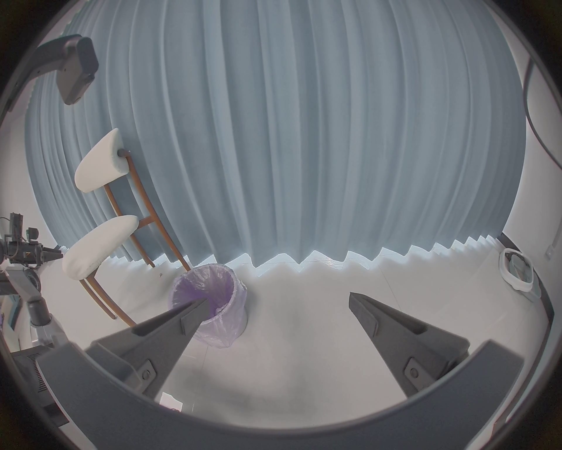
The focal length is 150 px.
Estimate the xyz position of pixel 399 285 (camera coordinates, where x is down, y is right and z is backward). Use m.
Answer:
(0.302, 0.605, -0.612)

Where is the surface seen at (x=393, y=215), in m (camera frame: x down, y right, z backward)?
(-0.047, 0.543, -0.624)

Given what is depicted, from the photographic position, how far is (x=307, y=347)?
0.456 m

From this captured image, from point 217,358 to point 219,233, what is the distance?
550mm

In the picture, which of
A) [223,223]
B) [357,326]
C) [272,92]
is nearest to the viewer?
[272,92]

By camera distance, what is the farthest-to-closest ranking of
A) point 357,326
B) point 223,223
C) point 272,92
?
1. point 223,223
2. point 357,326
3. point 272,92

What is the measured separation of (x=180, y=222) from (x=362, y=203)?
0.862 m

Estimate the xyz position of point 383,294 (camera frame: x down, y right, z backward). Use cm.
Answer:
(32.3, 48.1, -58.7)

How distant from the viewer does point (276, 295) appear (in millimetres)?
653

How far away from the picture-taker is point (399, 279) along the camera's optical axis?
2.110 ft

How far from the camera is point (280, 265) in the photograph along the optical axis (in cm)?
80.5

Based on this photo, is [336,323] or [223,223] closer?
[336,323]

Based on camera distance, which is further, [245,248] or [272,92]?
[245,248]

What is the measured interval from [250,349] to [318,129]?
816mm

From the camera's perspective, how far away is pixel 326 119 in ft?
1.372

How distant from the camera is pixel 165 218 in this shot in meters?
0.642

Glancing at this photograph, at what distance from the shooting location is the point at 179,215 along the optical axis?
0.661m

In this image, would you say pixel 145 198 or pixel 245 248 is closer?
pixel 145 198

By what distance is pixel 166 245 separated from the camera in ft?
2.489

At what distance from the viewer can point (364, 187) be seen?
22.04 inches

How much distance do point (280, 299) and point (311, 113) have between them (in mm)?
735

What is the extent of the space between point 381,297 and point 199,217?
90.5cm

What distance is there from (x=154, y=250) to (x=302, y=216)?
926mm
